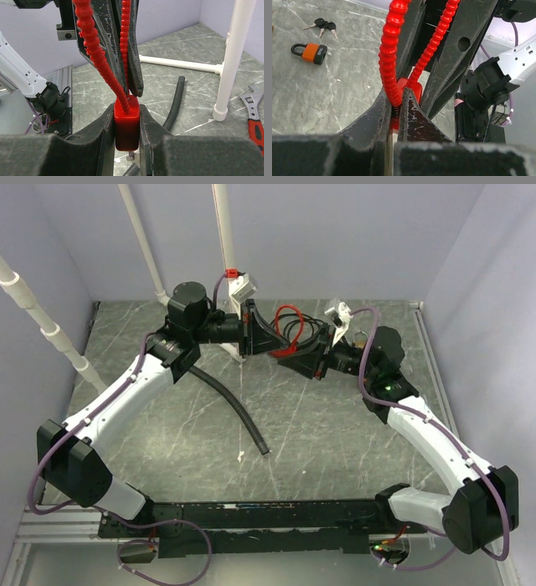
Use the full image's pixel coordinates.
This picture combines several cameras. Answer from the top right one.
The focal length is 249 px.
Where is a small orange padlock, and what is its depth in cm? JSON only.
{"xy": [311, 52], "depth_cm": 54.0}
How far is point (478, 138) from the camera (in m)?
0.563
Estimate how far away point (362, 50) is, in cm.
61.6
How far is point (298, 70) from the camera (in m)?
0.527
